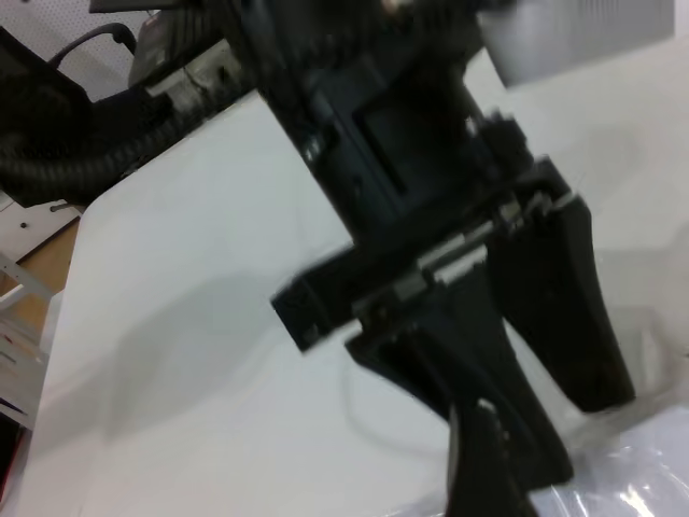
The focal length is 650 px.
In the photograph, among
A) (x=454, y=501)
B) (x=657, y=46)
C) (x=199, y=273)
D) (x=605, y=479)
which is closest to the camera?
(x=454, y=501)

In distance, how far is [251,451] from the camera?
0.359m

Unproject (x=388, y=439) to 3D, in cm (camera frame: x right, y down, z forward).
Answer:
(2.4, 8.4, 31.5)

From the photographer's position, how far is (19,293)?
1.359m

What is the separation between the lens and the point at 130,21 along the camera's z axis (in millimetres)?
2340

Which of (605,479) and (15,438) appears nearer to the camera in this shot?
(605,479)

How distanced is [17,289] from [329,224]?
1.119 metres

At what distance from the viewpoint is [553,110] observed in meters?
0.410

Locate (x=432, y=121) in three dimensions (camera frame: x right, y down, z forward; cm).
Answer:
(2.5, -3.8, 17.6)

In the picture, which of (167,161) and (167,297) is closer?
(167,297)

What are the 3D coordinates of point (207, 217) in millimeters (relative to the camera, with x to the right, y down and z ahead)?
(-115, -41, 572)

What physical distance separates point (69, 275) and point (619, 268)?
52.4 centimetres

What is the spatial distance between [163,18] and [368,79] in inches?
51.53

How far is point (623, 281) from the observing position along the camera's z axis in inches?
11.86

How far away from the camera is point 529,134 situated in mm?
407

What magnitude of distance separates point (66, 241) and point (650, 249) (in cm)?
287.0

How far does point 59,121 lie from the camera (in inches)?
89.65

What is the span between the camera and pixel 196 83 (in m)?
1.217

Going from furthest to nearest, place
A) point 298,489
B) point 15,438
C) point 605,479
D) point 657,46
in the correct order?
1. point 15,438
2. point 657,46
3. point 298,489
4. point 605,479

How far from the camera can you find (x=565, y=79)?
1.392 ft

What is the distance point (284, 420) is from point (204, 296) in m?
0.159

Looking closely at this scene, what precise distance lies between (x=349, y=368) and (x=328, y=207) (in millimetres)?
153

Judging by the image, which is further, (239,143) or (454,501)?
(239,143)
